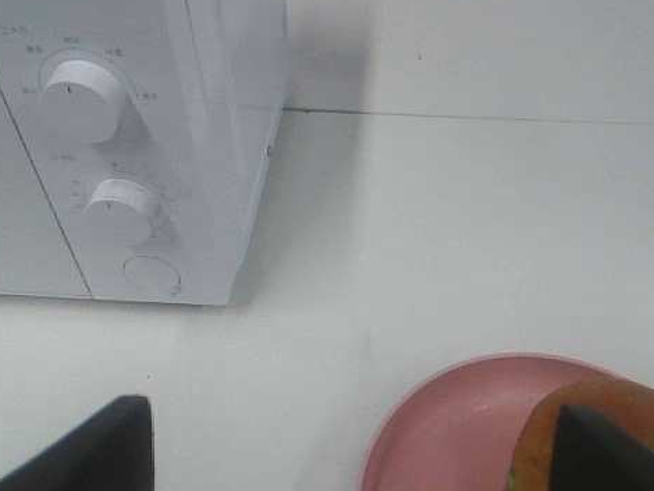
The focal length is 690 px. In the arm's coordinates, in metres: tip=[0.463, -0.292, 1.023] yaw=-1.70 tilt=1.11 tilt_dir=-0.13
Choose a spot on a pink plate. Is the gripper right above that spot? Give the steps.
Pink plate: pixel (436, 475)
Where the gripper would land: below the picture
Offset right in the picture ≈ 0.051 m
Offset up in the picture ≈ 0.123 m
Picture right, in the arm's axes = (cos(yaw), sin(yaw)) = (cos(-1.70), sin(-1.70)) = (-0.129, -0.992)
Picture up, in the arm's axes = (-sin(yaw), cos(yaw)) = (0.992, -0.129)
Move = offset right × picture right + offset up × picture up = 0.051 × (-0.129, -0.992) + 0.123 × (0.992, -0.129) = (0.115, -0.066) m
Target = tip + move = (0.463, -0.292) + (0.115, -0.066) = (0.578, -0.358) m
Length of the move = √(0.115² + (-0.066)²) = 0.133 m
Lined up (within 0.02 m)? 0.133 ≥ 0.02, so no
